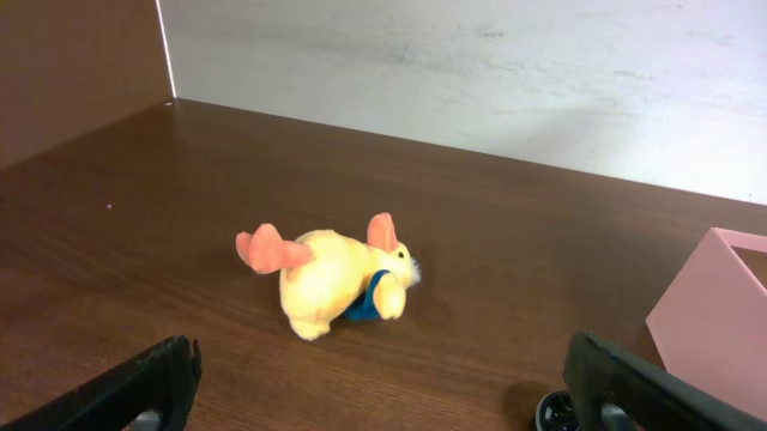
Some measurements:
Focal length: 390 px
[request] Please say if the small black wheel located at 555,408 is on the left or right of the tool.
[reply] right
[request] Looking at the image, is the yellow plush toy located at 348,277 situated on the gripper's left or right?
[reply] left
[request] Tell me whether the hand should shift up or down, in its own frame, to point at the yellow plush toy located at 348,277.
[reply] down
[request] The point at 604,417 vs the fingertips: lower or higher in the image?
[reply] lower
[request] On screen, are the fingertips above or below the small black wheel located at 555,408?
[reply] above
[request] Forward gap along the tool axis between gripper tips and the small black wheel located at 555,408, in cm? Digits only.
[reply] 9.2
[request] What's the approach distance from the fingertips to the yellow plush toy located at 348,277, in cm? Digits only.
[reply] 16.1
